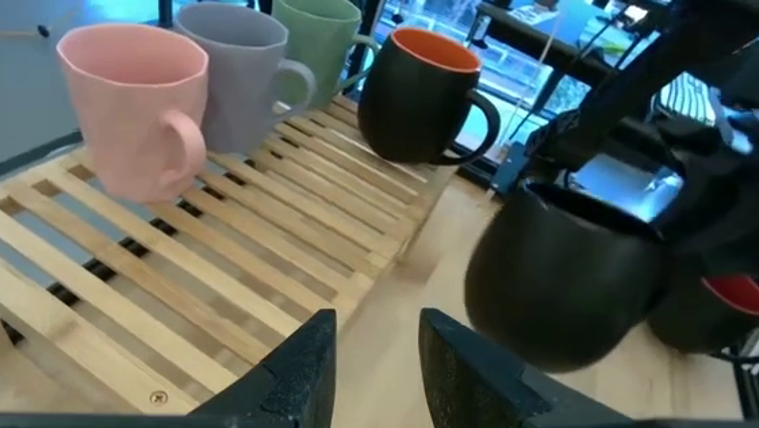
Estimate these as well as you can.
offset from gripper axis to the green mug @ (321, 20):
2 centimeters to the left and 12 centimeters up.
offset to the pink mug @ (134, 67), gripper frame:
15 centimeters to the left, 7 centimeters up and 23 centimeters forward.
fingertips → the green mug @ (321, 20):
37 centimeters.
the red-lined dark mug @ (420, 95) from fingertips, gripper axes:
6 centimeters to the right, 5 centimeters up and 30 centimeters forward.
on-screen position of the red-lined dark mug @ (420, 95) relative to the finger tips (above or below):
Above.
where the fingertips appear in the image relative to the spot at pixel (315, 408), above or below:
Above.
